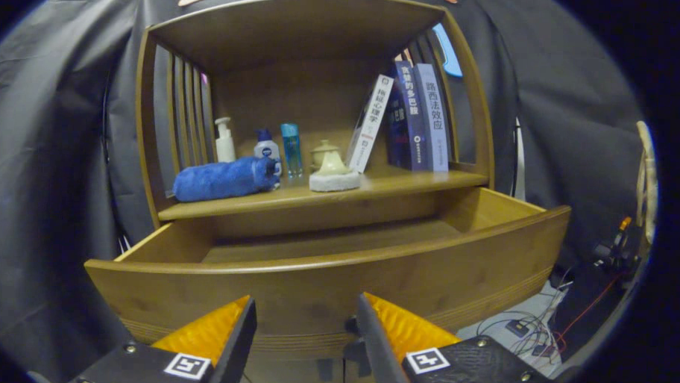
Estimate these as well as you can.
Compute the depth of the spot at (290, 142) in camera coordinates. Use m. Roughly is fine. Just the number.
0.55
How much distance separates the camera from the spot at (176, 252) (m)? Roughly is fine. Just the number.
0.28
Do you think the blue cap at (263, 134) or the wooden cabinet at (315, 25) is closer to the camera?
wooden cabinet
